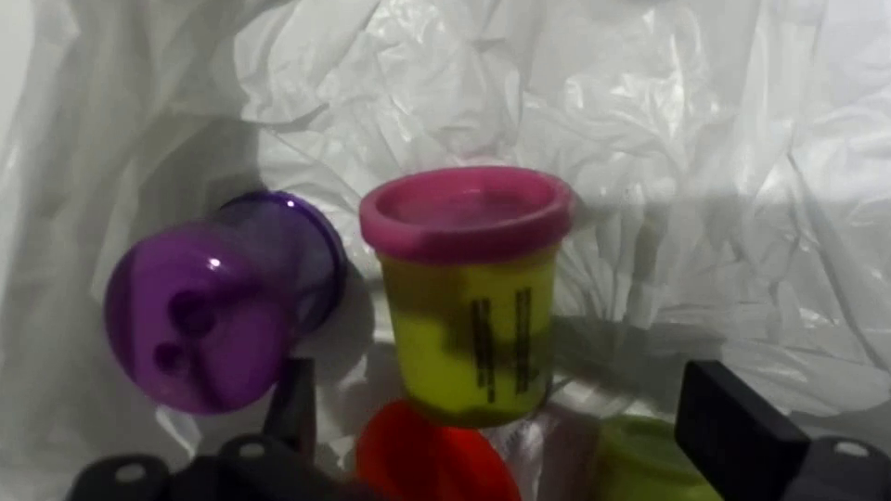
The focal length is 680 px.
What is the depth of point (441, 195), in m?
0.169
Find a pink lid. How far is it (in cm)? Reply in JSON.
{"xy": [519, 208], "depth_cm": 15.8}
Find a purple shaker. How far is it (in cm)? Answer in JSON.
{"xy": [225, 284], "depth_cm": 15.0}
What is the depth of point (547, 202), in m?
0.152
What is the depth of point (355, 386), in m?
0.211
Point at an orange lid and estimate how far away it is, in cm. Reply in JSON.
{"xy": [432, 465], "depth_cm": 17.9}
